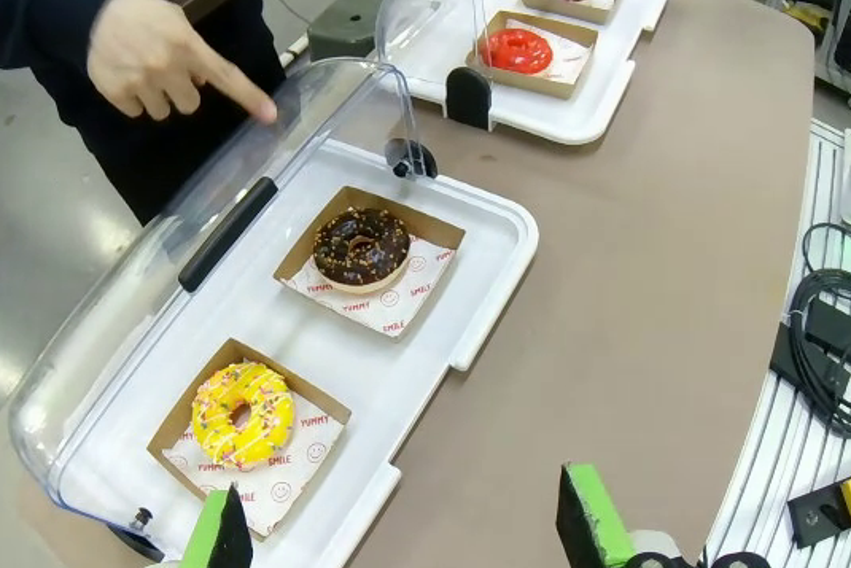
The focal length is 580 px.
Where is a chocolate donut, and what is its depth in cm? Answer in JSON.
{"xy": [361, 248], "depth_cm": 54.0}
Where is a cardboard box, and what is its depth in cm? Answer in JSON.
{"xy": [581, 10], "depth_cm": 70.2}
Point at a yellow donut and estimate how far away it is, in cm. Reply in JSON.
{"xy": [248, 384], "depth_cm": 48.6}
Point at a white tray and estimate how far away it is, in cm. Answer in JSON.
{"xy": [385, 377], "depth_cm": 50.6}
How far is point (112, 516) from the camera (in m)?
0.45
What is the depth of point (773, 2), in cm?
156.4
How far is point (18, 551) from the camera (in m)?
1.35
